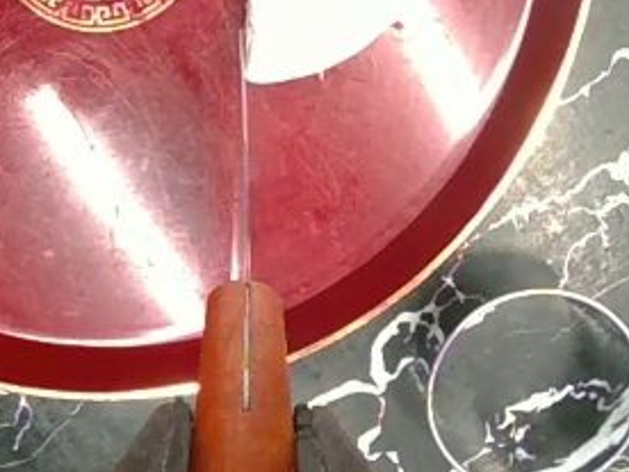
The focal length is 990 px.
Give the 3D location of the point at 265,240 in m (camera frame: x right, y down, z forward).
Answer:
(-0.017, 0.002, 0.331)

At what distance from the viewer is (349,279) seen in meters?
0.33

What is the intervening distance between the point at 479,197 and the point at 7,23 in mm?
159

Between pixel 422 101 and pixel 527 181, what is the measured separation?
4.5cm

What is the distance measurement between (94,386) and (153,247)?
2.00 inches

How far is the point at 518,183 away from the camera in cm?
33.6

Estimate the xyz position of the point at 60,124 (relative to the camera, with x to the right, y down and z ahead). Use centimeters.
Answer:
(-8.3, -3.6, 32.0)

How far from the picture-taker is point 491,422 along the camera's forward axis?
0.35 meters

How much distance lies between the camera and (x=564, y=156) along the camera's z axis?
1.099 ft

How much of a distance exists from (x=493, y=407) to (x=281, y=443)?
0.24m

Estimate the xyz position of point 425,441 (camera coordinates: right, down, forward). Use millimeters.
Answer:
(39, 74, 353)

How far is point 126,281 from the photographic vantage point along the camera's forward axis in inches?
13.12

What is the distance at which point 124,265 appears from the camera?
332mm

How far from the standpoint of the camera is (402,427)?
0.35 m

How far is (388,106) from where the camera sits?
32.5cm

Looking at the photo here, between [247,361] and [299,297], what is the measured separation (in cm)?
18.7

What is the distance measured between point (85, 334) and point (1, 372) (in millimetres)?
31

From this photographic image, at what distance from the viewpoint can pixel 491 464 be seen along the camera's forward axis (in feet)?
1.17
